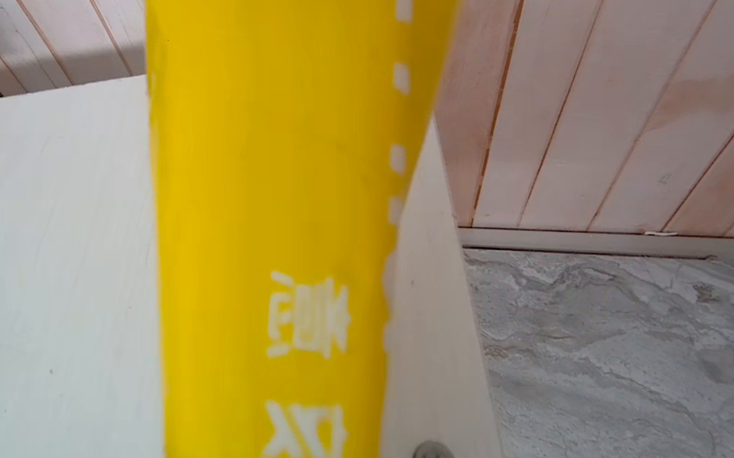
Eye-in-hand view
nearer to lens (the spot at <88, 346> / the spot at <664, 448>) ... The spot at <88, 346>
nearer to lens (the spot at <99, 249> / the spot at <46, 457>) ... The spot at <46, 457>
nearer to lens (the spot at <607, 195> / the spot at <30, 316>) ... The spot at <30, 316>
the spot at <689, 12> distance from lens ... 36.4 cm
